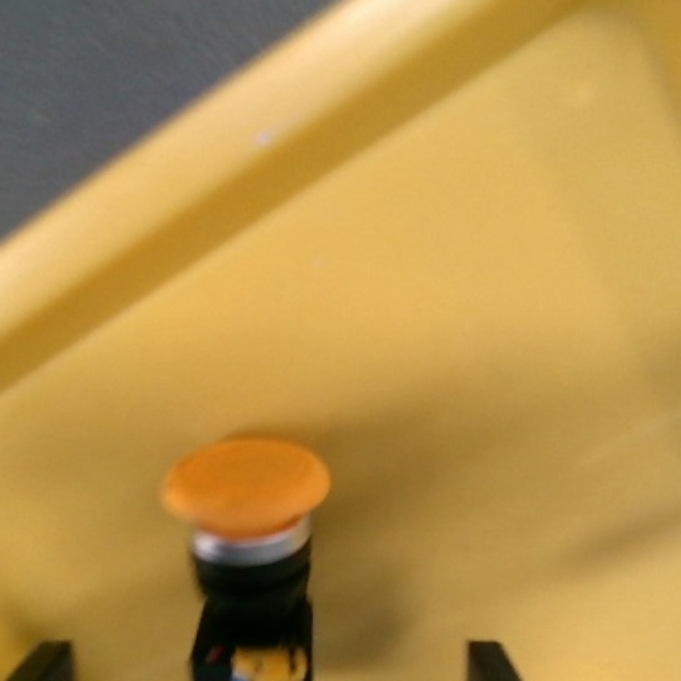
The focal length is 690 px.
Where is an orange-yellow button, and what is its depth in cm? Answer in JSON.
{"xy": [238, 488], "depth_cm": 15.4}
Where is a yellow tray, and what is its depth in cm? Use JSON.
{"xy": [521, 252], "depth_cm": 16.5}
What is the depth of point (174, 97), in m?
0.157
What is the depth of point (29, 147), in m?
0.161
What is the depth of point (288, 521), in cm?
15.2
